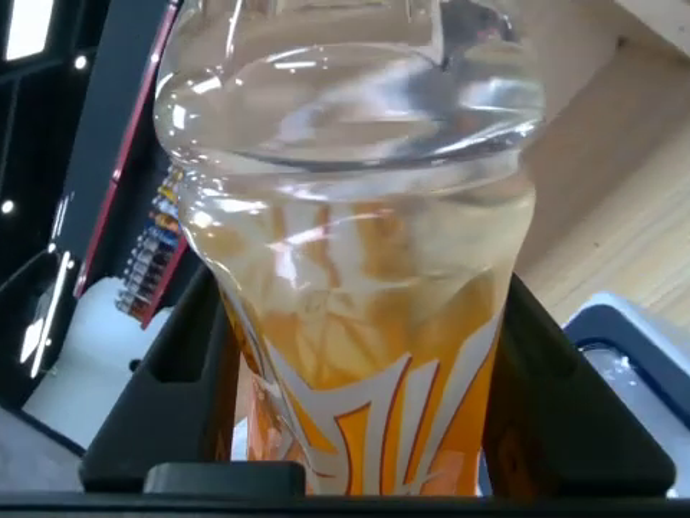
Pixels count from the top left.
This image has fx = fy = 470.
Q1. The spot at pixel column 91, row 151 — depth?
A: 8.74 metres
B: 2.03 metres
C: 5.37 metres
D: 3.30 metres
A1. B

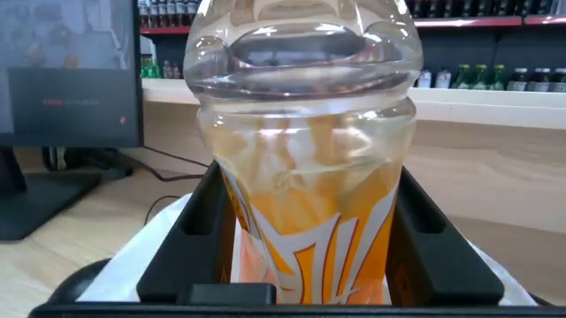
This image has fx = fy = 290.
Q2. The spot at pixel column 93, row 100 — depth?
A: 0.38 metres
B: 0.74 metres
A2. A

